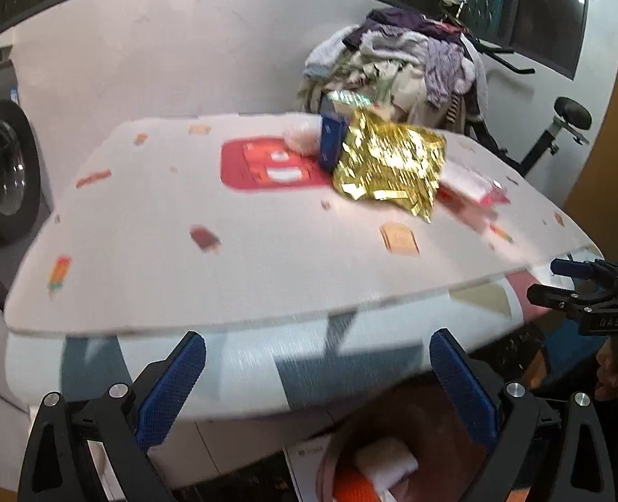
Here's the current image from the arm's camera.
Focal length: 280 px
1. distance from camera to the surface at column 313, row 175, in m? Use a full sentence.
In camera coordinates, the surface at column 313, row 175 has a depth of 0.369 m.
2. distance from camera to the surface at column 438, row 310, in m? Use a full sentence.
In camera coordinates, the surface at column 438, row 310 has a depth of 0.230 m.
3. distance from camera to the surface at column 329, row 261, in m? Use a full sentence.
In camera coordinates, the surface at column 329, row 261 has a depth of 0.255 m.
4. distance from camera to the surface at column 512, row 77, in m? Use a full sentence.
In camera coordinates, the surface at column 512, row 77 has a depth of 1.010 m.
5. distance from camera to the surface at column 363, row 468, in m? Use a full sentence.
In camera coordinates, the surface at column 363, row 468 has a depth of 0.383 m.
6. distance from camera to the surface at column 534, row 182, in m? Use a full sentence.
In camera coordinates, the surface at column 534, row 182 has a depth of 1.112 m.
